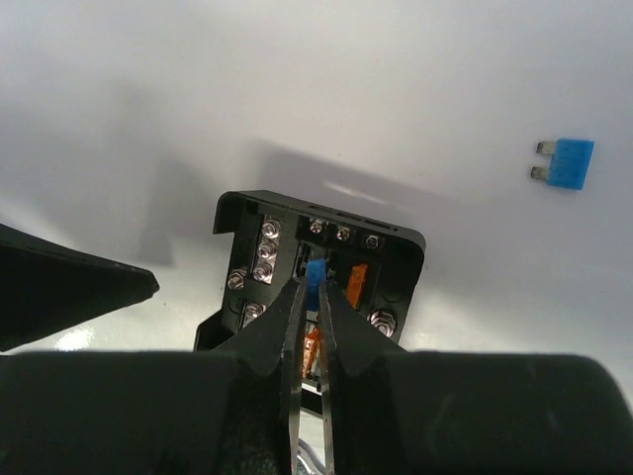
Between the spot at column 381, row 192 and the spot at column 121, row 87, the one closer to the camera is the spot at column 381, row 192.
From the viewpoint of this photo, the spot at column 82, row 273 is 18.1 cm away.
Ranking the spot at column 44, row 295 and the spot at column 569, row 155 by depth, the farther comes out as the spot at column 44, row 295.
Measured from the camera, the spot at column 58, row 146 is 22.6 cm away.
As far as I can tell, the spot at column 291, row 166 is 18.6 cm from the camera.
Going straight from the spot at column 44, row 295 to the spot at column 121, row 87 covers 11.4 cm.
